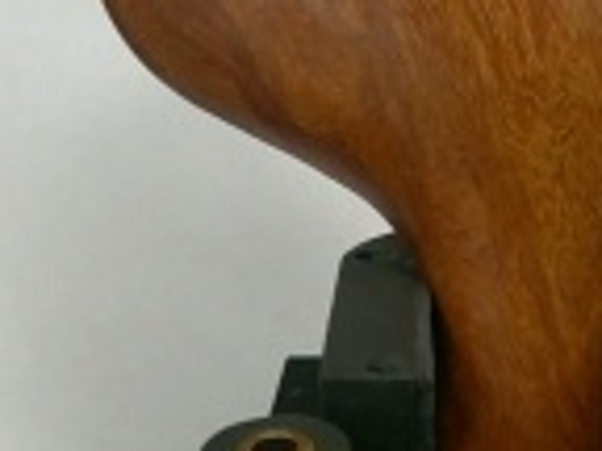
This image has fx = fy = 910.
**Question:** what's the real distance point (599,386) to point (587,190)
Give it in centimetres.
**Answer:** 2.1 centimetres

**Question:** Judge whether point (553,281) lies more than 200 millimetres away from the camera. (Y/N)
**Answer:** N

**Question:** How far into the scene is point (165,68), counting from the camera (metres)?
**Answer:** 0.106 metres

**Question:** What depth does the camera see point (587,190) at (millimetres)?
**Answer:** 92 millimetres

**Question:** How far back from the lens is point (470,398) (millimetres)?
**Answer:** 93 millimetres

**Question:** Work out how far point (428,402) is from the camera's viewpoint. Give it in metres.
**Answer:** 0.080 metres

